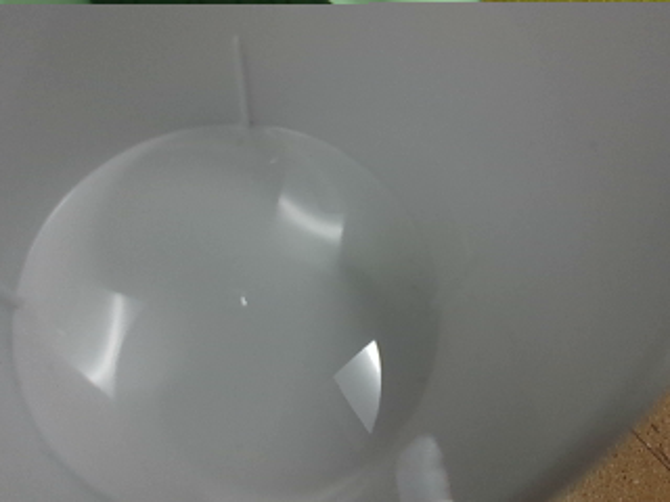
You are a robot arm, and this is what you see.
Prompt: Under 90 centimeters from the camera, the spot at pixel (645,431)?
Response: yep

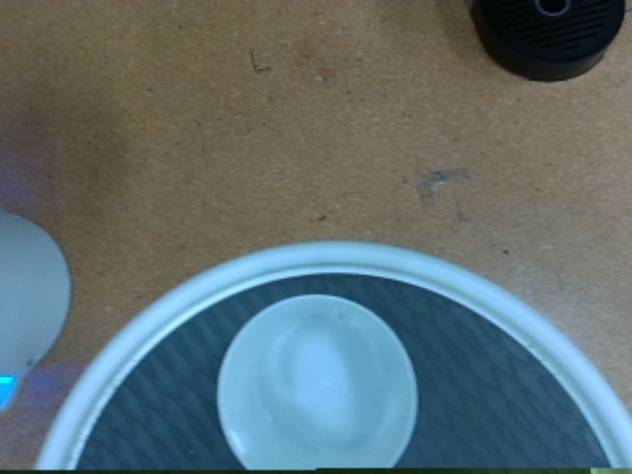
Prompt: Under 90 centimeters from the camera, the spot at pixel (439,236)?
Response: yep

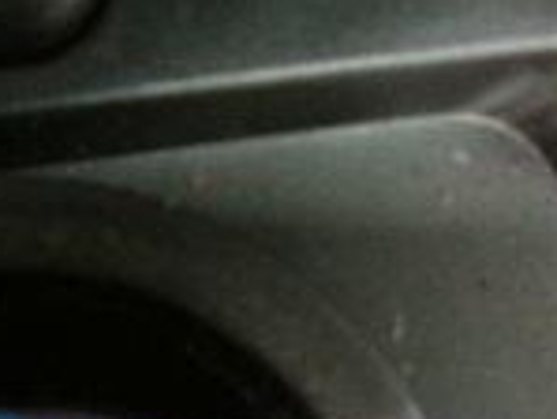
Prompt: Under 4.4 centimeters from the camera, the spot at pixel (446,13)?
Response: nope

